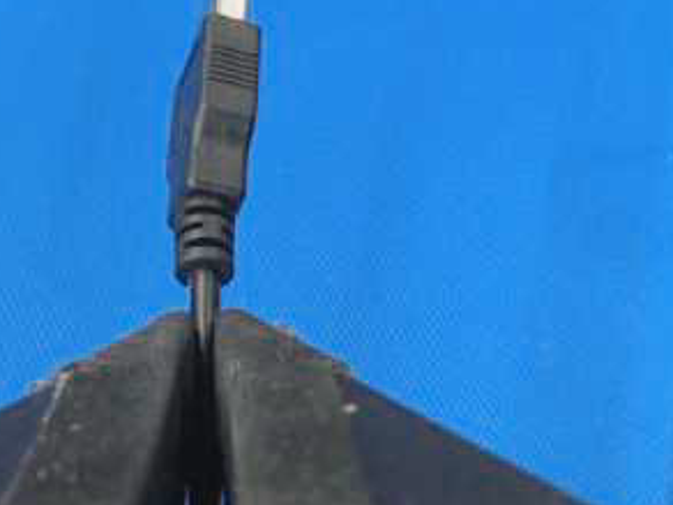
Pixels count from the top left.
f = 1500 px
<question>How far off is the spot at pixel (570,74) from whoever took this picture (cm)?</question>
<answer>Roughly 33.2 centimetres</answer>
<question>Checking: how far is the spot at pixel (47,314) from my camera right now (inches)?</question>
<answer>Roughly 11.0 inches</answer>
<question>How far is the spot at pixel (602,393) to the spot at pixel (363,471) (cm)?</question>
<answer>Roughly 19.3 centimetres</answer>
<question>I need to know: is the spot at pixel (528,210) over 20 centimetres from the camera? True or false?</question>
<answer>True</answer>
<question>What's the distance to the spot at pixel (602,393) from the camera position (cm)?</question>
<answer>Roughly 28.9 centimetres</answer>
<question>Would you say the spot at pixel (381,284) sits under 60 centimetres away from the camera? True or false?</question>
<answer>True</answer>
